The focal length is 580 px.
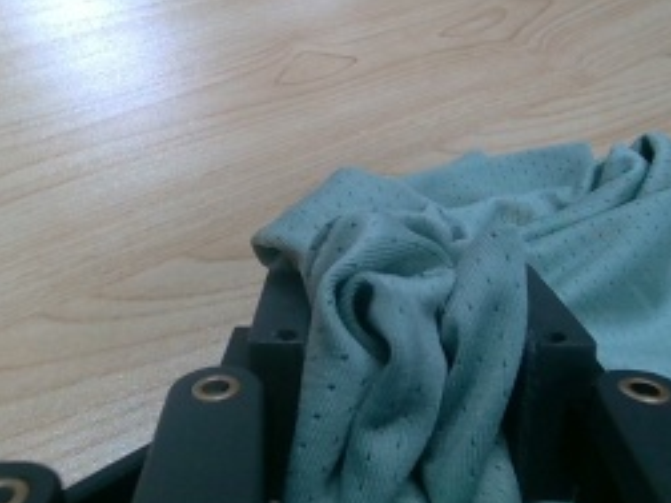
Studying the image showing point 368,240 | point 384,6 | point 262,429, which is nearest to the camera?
point 262,429

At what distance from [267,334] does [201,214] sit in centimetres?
8.4

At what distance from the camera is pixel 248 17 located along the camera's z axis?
0.213 m

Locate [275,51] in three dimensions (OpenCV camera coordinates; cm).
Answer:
(-2.1, -6.9, 20.3)

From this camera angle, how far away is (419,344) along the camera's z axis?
0.262 ft

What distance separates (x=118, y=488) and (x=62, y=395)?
0.065 metres

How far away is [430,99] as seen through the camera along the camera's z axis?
0.640ft

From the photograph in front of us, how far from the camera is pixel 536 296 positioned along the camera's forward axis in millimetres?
86

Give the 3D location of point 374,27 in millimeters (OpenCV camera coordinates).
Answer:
(15, -84, 217)

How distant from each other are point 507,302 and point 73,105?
0.494 ft

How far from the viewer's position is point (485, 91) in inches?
7.88

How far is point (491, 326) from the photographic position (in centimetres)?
8.2

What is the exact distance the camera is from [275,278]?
97 mm

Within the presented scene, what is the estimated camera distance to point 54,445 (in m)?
0.118

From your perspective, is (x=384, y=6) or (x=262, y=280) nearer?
(x=262, y=280)

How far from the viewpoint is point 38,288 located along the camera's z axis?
13.9 centimetres

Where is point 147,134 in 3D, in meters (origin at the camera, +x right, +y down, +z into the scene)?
(-0.056, -0.035, 0.173)

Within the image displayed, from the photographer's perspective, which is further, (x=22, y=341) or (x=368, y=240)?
(x=22, y=341)

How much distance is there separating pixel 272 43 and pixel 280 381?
0.157 m

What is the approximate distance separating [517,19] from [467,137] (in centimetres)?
7.7

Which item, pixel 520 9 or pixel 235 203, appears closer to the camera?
pixel 235 203

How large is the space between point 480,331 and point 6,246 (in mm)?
122

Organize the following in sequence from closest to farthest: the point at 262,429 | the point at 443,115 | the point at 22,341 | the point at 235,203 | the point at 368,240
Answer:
1. the point at 262,429
2. the point at 368,240
3. the point at 22,341
4. the point at 235,203
5. the point at 443,115
